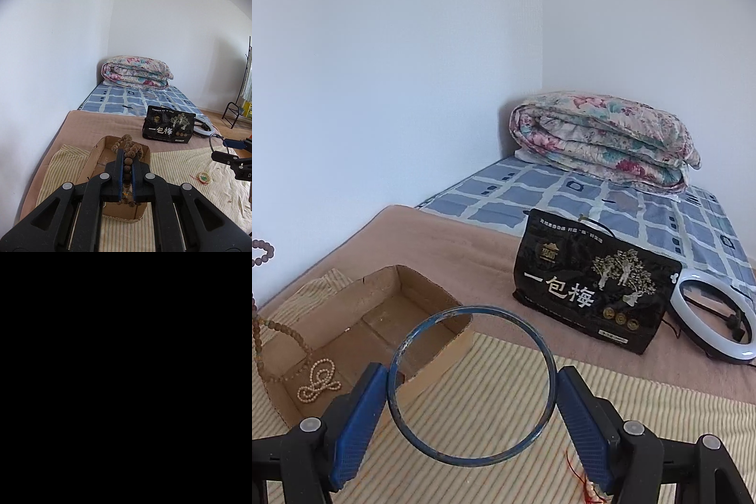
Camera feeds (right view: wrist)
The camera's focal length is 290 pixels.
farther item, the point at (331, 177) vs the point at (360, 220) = point at (360, 220)
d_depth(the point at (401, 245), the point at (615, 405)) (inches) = 10.4
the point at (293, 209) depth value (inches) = 17.6
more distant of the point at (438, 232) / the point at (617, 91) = point at (617, 91)
